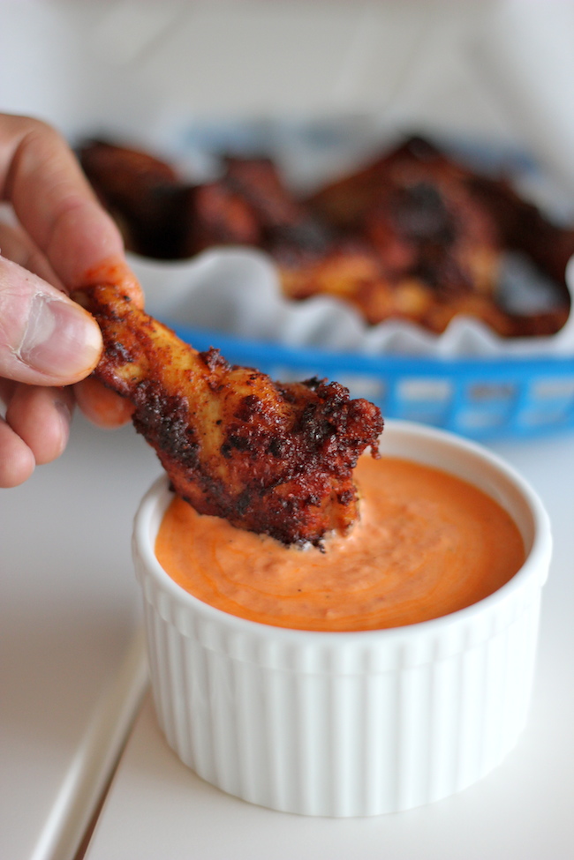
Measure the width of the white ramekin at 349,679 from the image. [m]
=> 0.073
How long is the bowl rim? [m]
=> 0.079
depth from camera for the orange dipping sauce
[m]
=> 0.266
